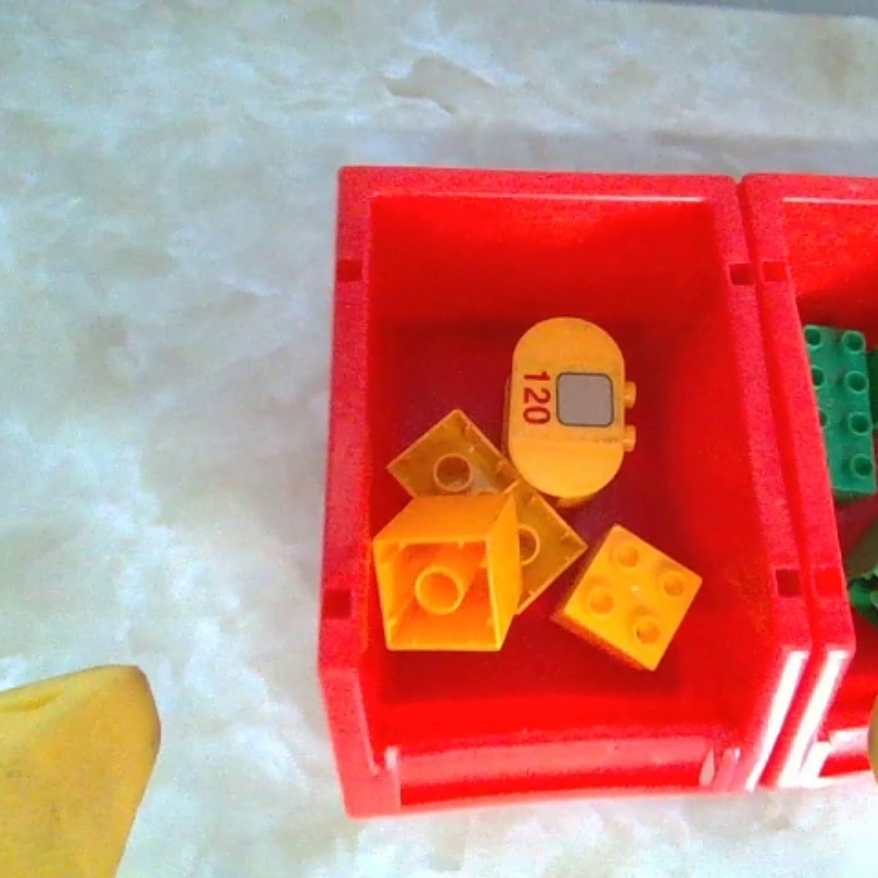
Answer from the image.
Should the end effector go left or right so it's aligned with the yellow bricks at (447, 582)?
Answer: left
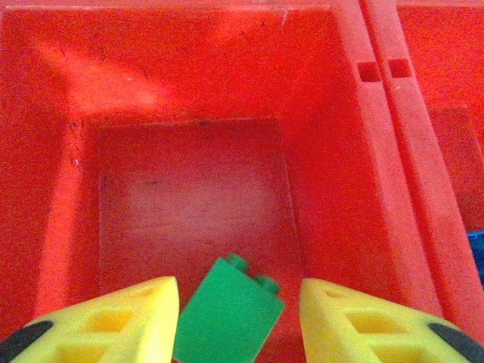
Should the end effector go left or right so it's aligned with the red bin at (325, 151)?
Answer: right
